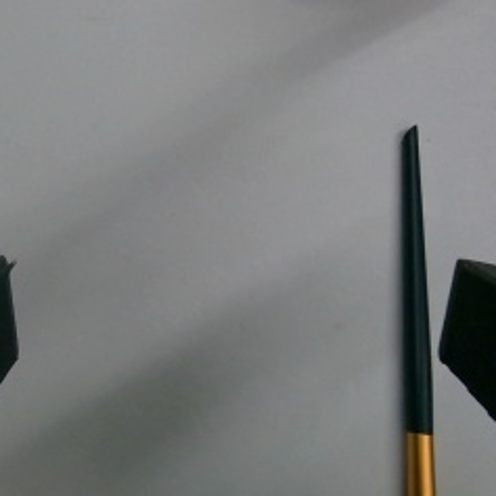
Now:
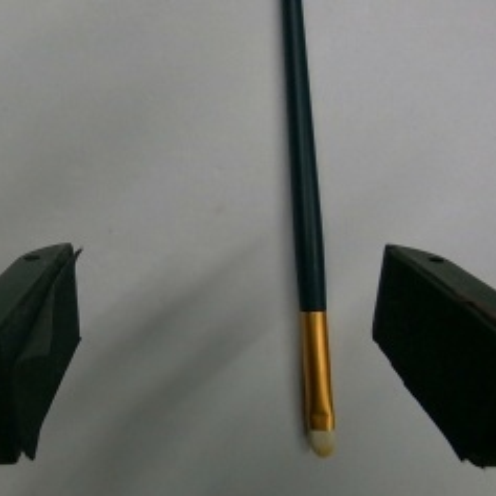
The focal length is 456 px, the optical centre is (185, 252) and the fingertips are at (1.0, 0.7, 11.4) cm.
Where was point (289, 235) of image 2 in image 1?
[400, 358]
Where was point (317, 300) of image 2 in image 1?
[424, 423]
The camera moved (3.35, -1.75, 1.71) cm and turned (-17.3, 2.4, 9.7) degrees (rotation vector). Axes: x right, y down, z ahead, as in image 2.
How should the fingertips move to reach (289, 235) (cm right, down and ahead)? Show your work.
Same point in image 1: (400, 358)
Lens distortion: small
Without the rotation = (400, 358) rotated by (17.3, -2.4, -9.7) degrees = (377, 184)
Shift in x = 377 - 289 = 88 px
Pixels from centre = 377 - 185 = 192 px
Depth = (focal length · move right - pixels from centre · move ahead) / shift = (456 · 3.35 - 192 · 1.71) / 88 = (1527.6 - 328.32) / 88 = 1199.28 / 88 = 13.6 cm
Right of the camera = (x - centre x) · depth / focal length = (289 - 185) · 13.6 / 456 = 3.1 cm
Down from the camera = (y - centre y) · depth / focal length = (235 - 252) · 13.6 / 456 = -0.5 cm
From the fingertips = (right, down, depth) - fingertips = (3.1, -0.5, 13.6) - (1.0, 0.7, 11.4) = (2.1, -1.2, 2.2) cm
Would closing now pinch that exact spot? no
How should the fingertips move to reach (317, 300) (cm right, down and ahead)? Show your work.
Same point in image 1: (424, 423)
Lens distortion: small
Without the rotation = (424, 423) rotated by (17.3, -2.4, -9.7) degrees = (401, 239)
Shift in x = 401 - 317 = 84 px
Pixels from centre = 401 - 185 = 216 px
Depth = (focal length · move right - pixels from centre · move ahead) / shift = (456 · 3.35 - 216 · 1.71) / 84 = (1527.6 - 369.36) / 84 = 1158.24 / 84 = 13.8 cm
Right of the camera = (x - centre x) · depth / focal length = (317 - 185) · 13.8 / 456 = 4.0 cm
Down from the camera = (y - centre y) · depth / focal length = (300 - 252) · 13.8 / 456 = 1.5 cm
From the fingertips = (right, down, depth) - fingertips = (4.0, 1.5, 13.8) - (1.0, 0.7, 11.4) = (3.0, 0.8, 2.4) cm
Would closing now pinch that exact spot? no
